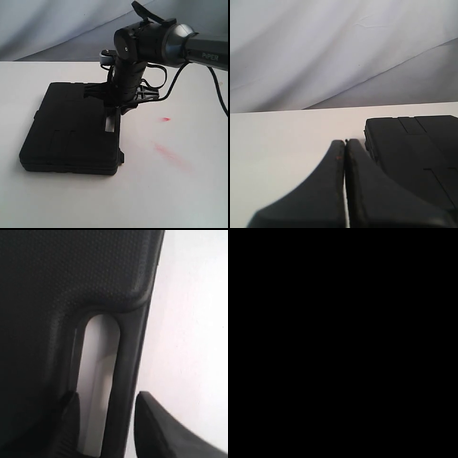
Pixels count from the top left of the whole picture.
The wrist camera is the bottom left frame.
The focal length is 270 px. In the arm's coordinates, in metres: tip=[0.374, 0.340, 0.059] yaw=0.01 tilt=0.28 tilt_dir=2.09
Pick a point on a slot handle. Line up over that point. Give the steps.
Slot handle: pixel (99, 382)
Spot straight below the gripper: (113, 402)
Offset right in the image ≈ -0.013 m
Offset up in the image ≈ 0.002 m
Image right, in the arm's axes = (cos(yaw), sin(yaw)) = (cos(0.01), sin(0.01)) = (1.000, 0.010)
Image up, in the arm's axes = (-sin(yaw), cos(yaw)) = (-0.010, 1.000)
Move = offset right * image right + offset up * image up = -0.013 * (1.000, 0.010) + 0.002 * (-0.010, 1.000) = (-0.013, 0.002) m
Goal = tip + move = (0.374, 0.340) + (-0.013, 0.002) = (0.361, 0.342) m
Length of the move = sqrt((-0.013)^2 + 0.002^2) = 0.013 m
Lined up to begin with (within 0.02 m)? 0.013 < 0.02, so yes
